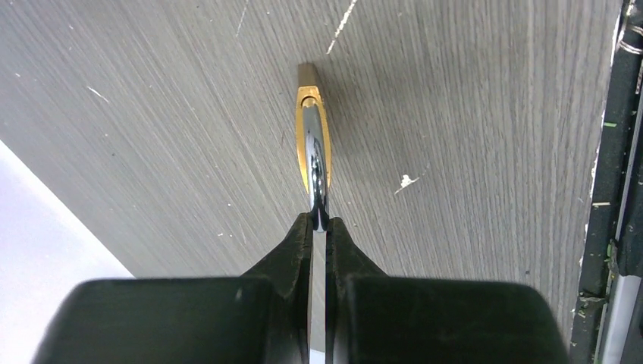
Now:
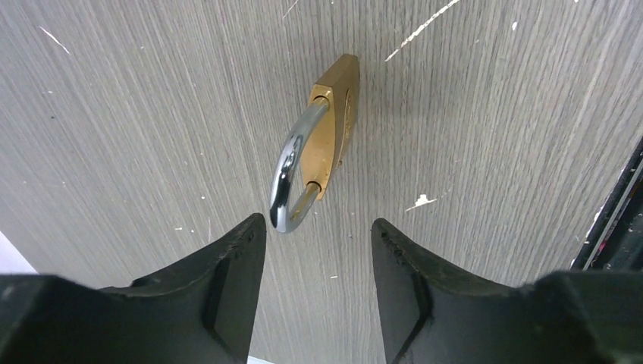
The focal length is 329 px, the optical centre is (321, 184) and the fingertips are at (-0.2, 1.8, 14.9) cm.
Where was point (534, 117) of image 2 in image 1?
[483, 76]
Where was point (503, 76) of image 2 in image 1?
[437, 42]
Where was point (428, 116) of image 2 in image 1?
[382, 96]
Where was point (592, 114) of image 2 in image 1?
[543, 61]
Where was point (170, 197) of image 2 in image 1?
[206, 208]
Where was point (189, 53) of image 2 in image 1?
[182, 83]
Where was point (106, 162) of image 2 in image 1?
[155, 185]
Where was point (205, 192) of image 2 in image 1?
[229, 200]
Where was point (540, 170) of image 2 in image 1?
[510, 131]
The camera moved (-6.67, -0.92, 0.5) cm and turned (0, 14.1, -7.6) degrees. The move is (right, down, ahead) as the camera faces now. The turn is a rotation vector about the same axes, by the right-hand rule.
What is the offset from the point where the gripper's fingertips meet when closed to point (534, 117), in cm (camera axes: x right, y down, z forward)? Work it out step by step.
Same point in image 1: (483, 76)
Lens distortion: small
Without the rotation = (483, 76) rotated by (0, -14.1, 7.6) degrees = (403, 101)
Disparity in x = 403 − 534 = -131 px
Pixels from centre = 403 − 321 = 82 px
Depth = (focal length × move right − pixels from centre × move ahead) / disparity = (329 × (-6.67) − 82 × 0.5) / (-131) = (-2194.43 − 41) / (-131) = -2235.43 / (-131) = 17.1 cm
Right of the camera = (x − centre x) × depth / focal length = (534 − 321) × 17.1 / 329 = 11.1 cm
Down from the camera = (y − centre y) × depth / focal length = (117 − 184) × 17.1 / 329 = -3.5 cm
Offset = (right, down, depth) − fingertips = (11.1, -3.5, 17.1) − (-0.2, 1.8, 14.9) = (11.3, -5.3, 2.2) cm
Between the fingers? no
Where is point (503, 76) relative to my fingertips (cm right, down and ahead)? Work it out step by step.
Same point in image 1: (437, 42)
Lens distortion: small
Without the rotation = (437, 42) rotated by (0, -14.1, 7.6) degrees = (368, 61)
Disparity in x = 368 − 503 = -135 px
Pixels from centre = 368 − 321 = 47 px
Depth = (focal length × move right − pixels from centre × move ahead) / disparity = (329 × (-6.67) − 47 × 0.5) / (-135) = (-2194.43 − 23.5) / (-135) = -2217.93 / (-135) = 16.4 cm
Right of the camera = (x − centre x) × depth / focal length = (503 − 321) × 16.4 / 329 = 9.1 cm
Down from the camera = (y − centre y) × depth / focal length = (76 − 184) × 16.4 / 329 = -5.4 cm
Offset = (right, down, depth) − fingertips = (9.1, -5.4, 16.4) − (-0.2, 1.8, 14.9) = (9.3, -7.2, 1.5) cm
Between the fingers? no
